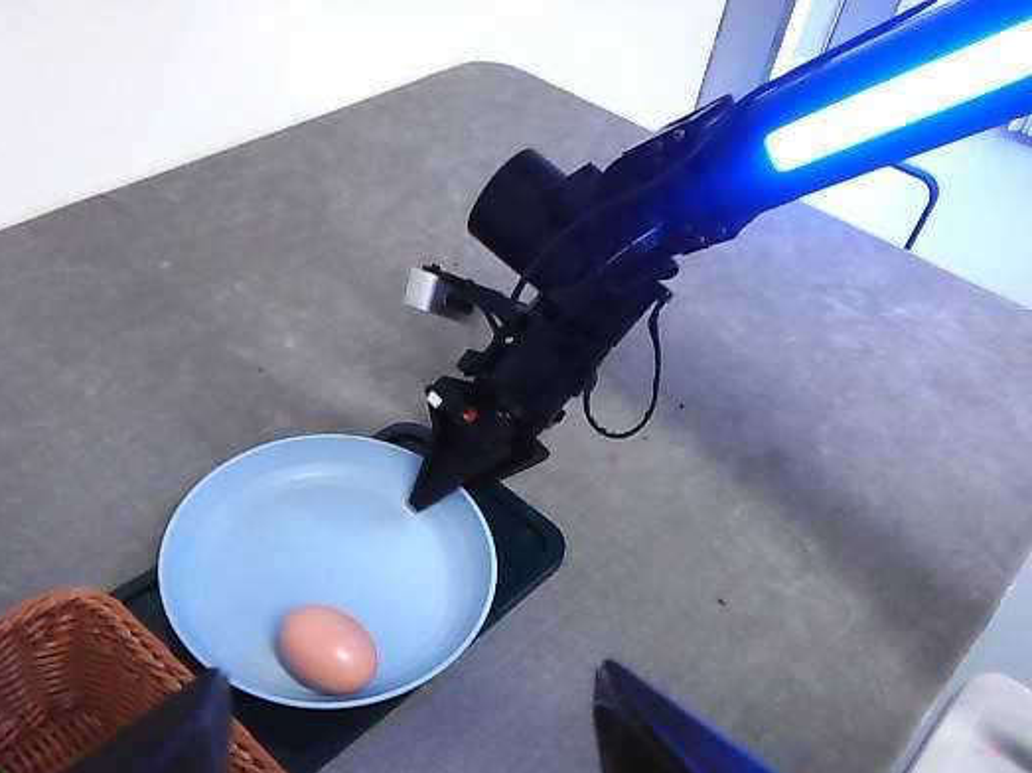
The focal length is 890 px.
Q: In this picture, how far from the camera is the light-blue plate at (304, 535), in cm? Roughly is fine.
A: Approximately 59 centimeters
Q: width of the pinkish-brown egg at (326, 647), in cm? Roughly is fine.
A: Approximately 6 centimeters
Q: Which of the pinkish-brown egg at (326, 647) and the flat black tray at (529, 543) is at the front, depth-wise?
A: The pinkish-brown egg
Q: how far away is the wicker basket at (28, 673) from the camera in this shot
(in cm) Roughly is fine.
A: Approximately 47 centimeters
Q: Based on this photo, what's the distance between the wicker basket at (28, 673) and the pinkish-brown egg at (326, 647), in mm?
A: Approximately 153 millimeters
